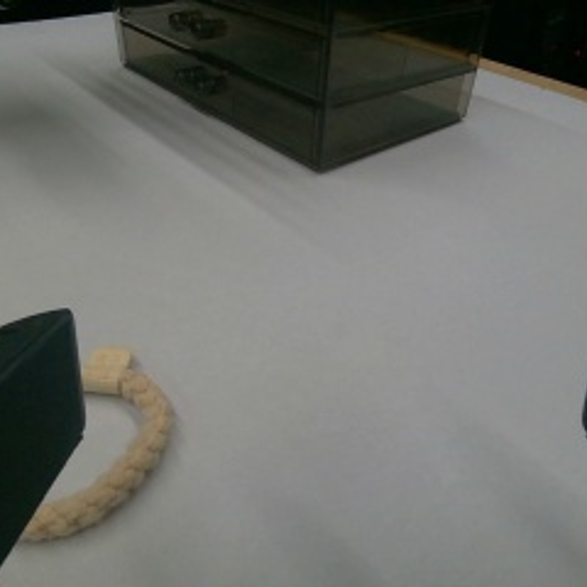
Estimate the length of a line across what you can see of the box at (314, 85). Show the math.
Real size ≈ 21.3 cm
Endpoints: (160, 85), (470, 85)
Apparent size = 470 − 160 = 310 px
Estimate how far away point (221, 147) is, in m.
0.310
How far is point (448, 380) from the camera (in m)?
0.176
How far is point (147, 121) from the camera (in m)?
0.339
